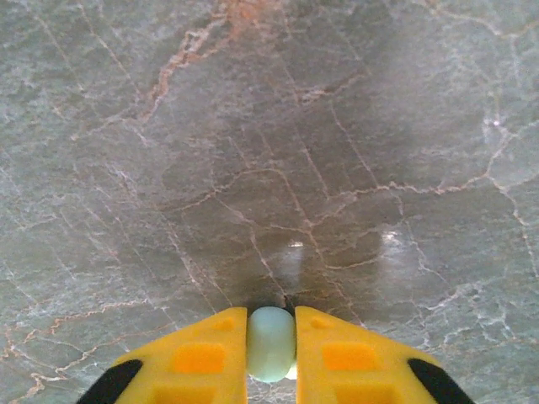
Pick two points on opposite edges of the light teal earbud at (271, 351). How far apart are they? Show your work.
True span ≈ 2.1 cm
Edge pixels: (271, 306), (271, 382)
Span in pixels = 382 - 306 = 76 px
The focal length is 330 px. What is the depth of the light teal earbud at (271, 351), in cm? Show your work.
Distance = focal length × true span / span in pixels = 330 × 2.1 / 76 = 9.1 cm
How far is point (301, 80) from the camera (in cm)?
6.5
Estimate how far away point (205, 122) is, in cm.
7.1
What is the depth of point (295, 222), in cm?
8.0
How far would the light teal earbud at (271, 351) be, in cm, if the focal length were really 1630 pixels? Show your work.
Distance = focal length × true span / span in pixels = 1630 × 2.1 / 76 = 45.0 cm
